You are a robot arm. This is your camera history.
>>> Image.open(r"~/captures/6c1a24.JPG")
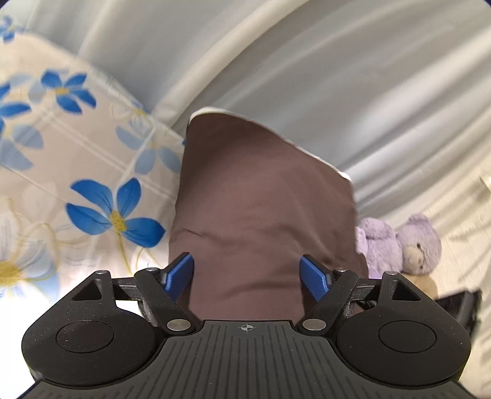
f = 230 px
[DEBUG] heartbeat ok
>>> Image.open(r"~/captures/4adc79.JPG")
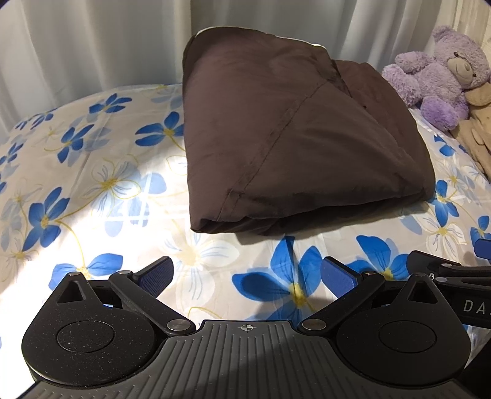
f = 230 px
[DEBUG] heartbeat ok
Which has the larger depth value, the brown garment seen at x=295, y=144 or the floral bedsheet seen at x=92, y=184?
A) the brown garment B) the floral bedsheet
B) the floral bedsheet
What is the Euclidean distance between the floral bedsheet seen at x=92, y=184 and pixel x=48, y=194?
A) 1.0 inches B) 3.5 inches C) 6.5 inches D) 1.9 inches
B) 3.5 inches
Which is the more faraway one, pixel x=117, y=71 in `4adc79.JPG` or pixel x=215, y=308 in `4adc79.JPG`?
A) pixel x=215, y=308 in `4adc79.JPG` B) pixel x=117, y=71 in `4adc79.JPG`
B) pixel x=117, y=71 in `4adc79.JPG`
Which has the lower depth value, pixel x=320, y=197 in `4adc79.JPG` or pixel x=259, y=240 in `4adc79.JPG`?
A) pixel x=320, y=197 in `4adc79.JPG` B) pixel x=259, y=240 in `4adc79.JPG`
A) pixel x=320, y=197 in `4adc79.JPG`
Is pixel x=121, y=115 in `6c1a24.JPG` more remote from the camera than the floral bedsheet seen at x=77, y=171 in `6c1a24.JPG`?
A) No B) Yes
B) Yes
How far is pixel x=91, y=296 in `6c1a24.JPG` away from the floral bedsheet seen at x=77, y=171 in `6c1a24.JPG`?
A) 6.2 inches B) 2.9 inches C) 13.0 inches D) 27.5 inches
A) 6.2 inches
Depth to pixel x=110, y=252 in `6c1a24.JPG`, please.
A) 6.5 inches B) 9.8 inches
A) 6.5 inches
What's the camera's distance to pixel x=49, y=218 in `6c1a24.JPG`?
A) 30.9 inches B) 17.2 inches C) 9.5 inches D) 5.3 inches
D) 5.3 inches
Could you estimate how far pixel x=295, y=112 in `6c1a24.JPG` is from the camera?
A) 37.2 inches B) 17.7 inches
B) 17.7 inches
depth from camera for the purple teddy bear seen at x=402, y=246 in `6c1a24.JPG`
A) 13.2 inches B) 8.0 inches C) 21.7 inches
C) 21.7 inches
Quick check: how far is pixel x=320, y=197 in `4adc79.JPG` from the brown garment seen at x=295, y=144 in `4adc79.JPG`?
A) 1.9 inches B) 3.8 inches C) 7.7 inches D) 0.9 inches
A) 1.9 inches
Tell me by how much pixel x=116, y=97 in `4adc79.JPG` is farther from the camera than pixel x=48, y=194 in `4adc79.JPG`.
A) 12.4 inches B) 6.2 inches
B) 6.2 inches
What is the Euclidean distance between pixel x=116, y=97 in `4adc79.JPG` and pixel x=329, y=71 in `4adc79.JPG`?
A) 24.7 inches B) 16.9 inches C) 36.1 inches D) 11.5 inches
B) 16.9 inches
